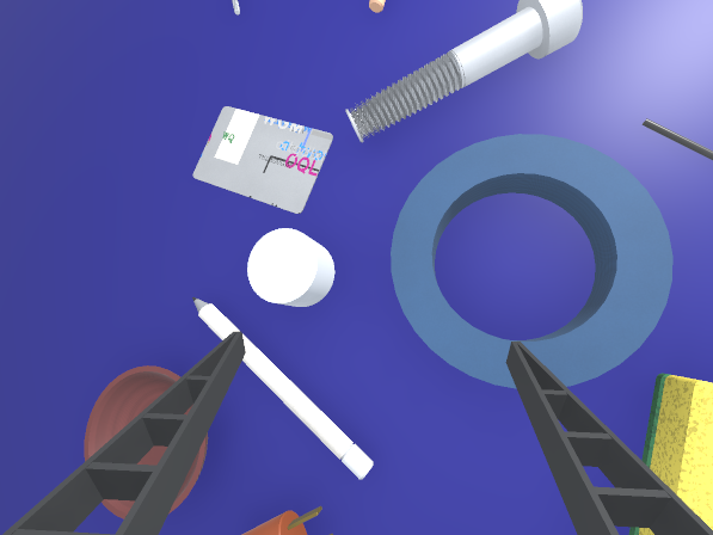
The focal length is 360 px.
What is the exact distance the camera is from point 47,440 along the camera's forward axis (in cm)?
23.4

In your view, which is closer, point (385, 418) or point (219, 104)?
point (385, 418)

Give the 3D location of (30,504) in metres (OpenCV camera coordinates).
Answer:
(-0.204, 0.149, 0.229)

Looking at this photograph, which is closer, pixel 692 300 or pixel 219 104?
pixel 692 300

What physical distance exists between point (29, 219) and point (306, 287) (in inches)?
9.72

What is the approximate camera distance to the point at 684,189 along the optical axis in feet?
0.536

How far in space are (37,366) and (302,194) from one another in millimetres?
217

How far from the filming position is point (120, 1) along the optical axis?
292 mm

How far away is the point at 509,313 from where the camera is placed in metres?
0.174

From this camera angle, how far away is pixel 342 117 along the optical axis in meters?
0.219

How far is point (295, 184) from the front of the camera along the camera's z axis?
0.218 meters

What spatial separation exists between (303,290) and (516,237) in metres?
0.111

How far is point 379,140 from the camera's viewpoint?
0.210 metres

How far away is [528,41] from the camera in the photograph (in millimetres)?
176

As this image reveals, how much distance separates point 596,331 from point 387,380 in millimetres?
97

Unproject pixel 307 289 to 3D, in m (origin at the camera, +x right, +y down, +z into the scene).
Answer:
(-0.024, 0.011, 0.176)

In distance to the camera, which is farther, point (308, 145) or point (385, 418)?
point (308, 145)

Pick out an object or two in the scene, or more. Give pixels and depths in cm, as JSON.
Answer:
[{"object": "bolt", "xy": [480, 55], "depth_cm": 17.7}, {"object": "pen", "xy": [290, 394], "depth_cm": 18.6}, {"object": "card", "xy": [263, 158], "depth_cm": 22.8}, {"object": "cylinder", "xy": [290, 269], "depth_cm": 18.0}]
